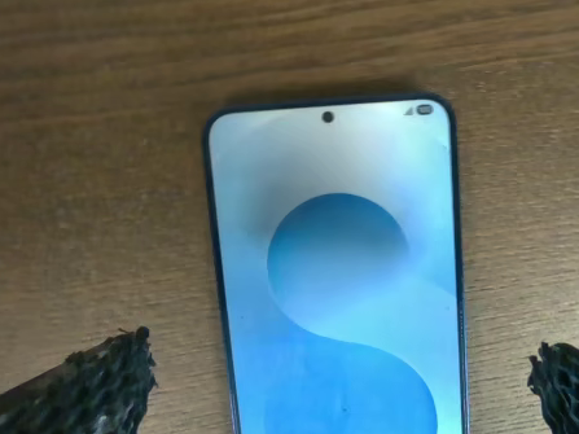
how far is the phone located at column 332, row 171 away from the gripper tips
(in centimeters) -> The gap between the jaw tips and the phone is about 5.6 cm.
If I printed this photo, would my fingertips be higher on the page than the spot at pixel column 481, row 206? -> No.
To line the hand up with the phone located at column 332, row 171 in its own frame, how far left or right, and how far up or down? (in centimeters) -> In the gripper frame, pointing the fingers straight at the phone located at column 332, row 171 calls for a shift of 0.5 cm to the left and 2.8 cm up.
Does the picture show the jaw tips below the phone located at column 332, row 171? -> Yes.
